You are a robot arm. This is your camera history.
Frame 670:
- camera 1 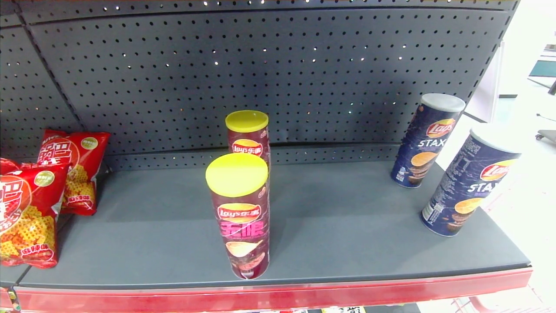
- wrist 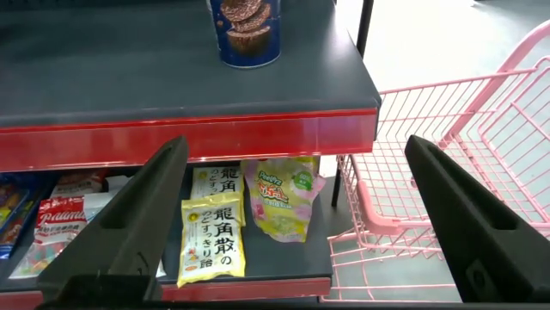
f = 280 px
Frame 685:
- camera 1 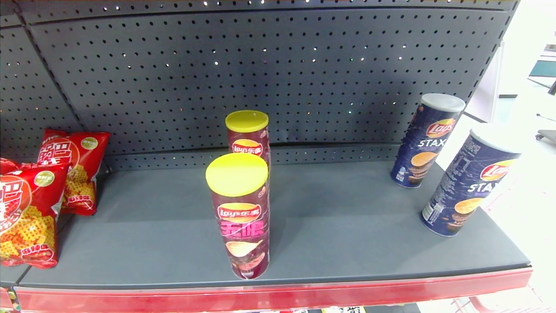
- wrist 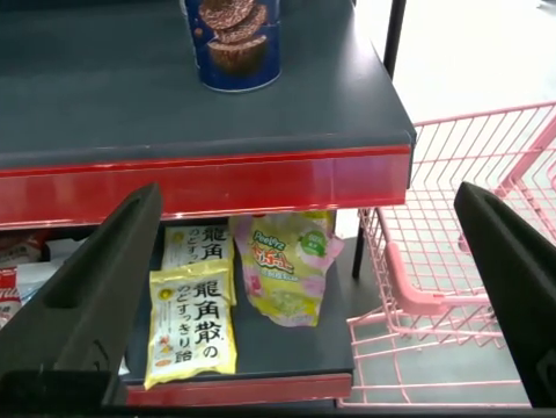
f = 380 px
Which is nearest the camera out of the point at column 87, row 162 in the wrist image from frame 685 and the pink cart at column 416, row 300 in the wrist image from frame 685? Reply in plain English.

The point at column 87, row 162 in the wrist image from frame 685, by the look of it.

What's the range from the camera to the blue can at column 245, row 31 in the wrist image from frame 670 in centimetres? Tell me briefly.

25.2 cm from the camera.

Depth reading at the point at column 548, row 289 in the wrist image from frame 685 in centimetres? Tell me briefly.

Approximately 7.9 cm.

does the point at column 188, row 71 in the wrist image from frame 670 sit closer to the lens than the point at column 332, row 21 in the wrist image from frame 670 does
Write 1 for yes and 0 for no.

1

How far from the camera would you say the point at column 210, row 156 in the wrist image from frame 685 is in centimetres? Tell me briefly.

Somewhere near 23.6 cm.

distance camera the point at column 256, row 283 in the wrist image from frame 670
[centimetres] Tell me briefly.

53.7 cm, roughly.

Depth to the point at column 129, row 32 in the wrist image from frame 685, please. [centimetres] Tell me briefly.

Estimated at 37.4 cm.

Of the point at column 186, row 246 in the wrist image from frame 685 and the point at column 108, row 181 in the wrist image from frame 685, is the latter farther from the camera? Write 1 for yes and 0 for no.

0

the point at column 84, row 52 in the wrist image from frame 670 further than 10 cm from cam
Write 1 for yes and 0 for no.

1

